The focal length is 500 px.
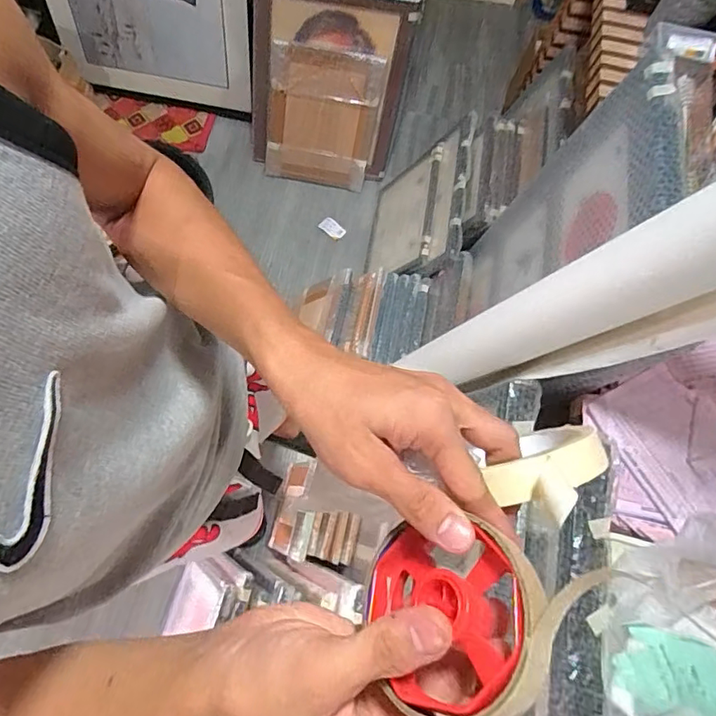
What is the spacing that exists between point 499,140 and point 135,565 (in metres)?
1.284

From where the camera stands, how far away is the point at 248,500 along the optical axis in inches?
28.59

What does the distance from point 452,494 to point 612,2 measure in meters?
1.214

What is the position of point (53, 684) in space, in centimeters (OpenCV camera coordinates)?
(-16.9, 17.6, 28.5)

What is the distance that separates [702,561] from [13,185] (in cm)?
69.8

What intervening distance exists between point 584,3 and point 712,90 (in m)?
0.548

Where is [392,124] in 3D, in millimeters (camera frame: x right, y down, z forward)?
(104, -747, 1532)

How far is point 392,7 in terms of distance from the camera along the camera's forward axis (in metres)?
1.268

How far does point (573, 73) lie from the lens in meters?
1.240

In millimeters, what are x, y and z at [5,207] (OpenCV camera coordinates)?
(-126, -54, 162)

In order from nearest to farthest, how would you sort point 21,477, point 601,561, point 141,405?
1. point 21,477
2. point 141,405
3. point 601,561

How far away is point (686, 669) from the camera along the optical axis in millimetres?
569

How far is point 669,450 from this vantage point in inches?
27.21

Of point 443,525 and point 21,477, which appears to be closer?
point 21,477

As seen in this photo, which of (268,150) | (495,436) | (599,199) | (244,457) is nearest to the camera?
(495,436)

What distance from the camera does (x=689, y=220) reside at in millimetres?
477

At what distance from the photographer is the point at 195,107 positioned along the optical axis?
166.2 cm

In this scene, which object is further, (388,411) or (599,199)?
(599,199)

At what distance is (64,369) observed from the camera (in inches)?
8.28

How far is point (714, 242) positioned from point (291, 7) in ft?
4.233

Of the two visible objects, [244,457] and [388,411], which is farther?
[244,457]

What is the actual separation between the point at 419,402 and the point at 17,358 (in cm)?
17.3

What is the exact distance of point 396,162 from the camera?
6.248 feet
